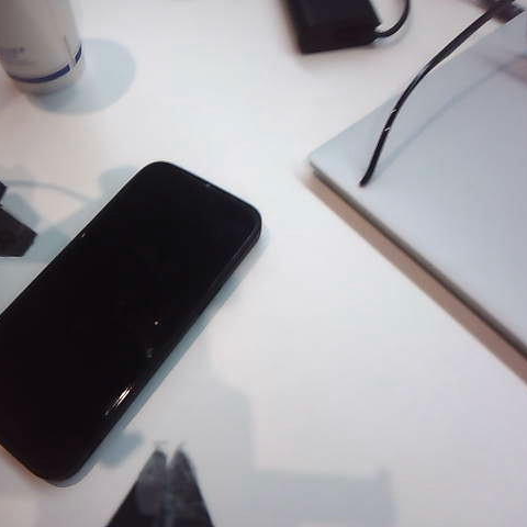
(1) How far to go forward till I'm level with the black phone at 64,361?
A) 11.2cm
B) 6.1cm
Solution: A) 11.2cm
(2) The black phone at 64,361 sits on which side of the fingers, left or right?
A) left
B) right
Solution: A) left
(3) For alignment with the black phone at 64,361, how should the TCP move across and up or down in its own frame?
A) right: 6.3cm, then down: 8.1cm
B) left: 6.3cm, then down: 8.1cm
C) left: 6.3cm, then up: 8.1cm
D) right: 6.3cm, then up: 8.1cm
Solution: B) left: 6.3cm, then down: 8.1cm
